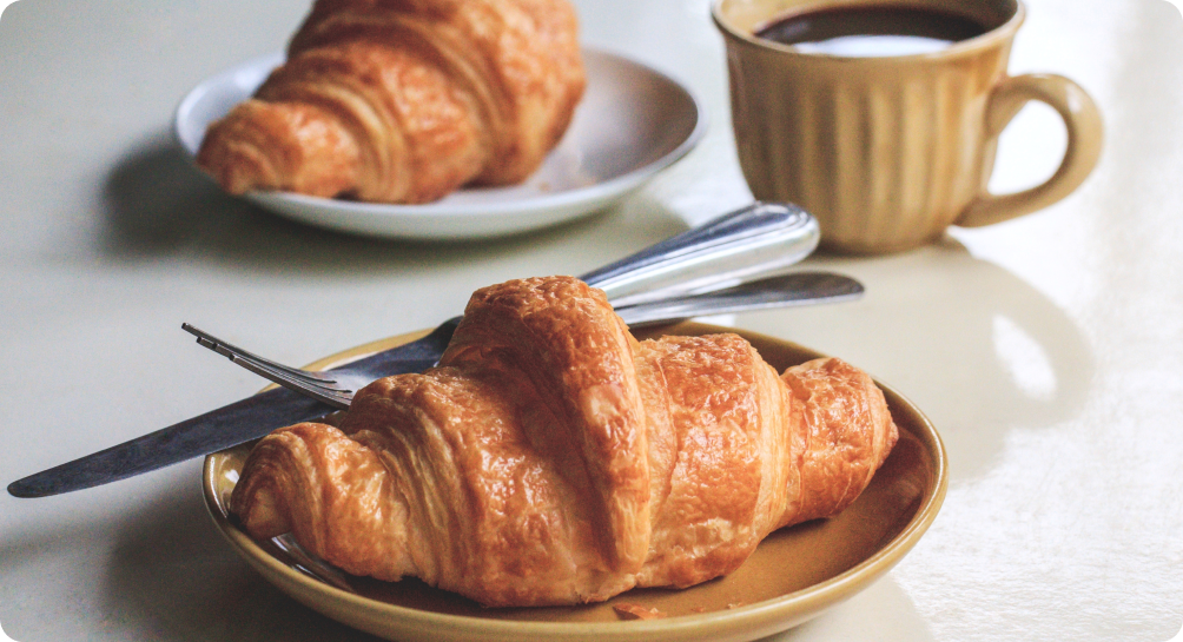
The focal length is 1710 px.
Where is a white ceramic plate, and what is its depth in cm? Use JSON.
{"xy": [562, 185], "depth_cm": 53.6}
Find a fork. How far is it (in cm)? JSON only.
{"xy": [630, 315], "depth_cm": 40.6}
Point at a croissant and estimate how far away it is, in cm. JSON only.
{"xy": [566, 456], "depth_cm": 33.9}
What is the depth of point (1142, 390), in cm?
43.5
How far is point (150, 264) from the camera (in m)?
0.50
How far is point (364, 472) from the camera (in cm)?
33.9
